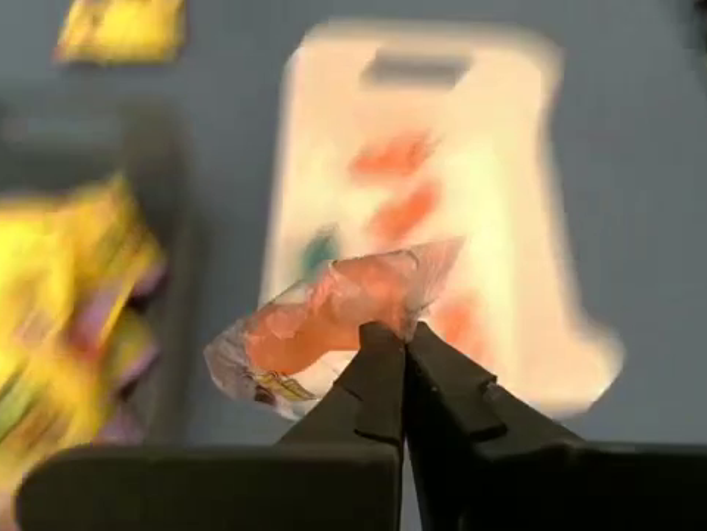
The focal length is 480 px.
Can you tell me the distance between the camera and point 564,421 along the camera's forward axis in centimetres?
24.4

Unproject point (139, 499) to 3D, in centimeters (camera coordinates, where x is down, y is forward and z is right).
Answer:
(1.7, 3.5, -1.6)

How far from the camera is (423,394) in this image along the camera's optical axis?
80mm

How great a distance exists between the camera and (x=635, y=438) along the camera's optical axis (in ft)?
0.797

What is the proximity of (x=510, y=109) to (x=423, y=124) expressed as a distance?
65 mm

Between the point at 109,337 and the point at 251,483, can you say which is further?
the point at 109,337

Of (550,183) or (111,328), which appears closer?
(111,328)

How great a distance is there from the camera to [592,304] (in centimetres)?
27.3

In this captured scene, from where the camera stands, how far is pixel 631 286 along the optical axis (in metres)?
0.279

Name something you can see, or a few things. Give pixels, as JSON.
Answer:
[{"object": "clear-wrapped orange-red candy", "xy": [321, 319]}]

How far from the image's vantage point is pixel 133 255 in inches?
9.74

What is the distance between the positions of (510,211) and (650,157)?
117 millimetres

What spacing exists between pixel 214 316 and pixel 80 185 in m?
0.121

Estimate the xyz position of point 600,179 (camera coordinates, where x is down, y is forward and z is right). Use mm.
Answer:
(-56, 311, 162)

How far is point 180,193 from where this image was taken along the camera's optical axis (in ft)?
0.940

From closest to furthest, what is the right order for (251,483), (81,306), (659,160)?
1. (251,483)
2. (81,306)
3. (659,160)

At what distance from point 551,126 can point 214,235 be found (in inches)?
9.29

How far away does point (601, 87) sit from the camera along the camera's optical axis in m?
0.346
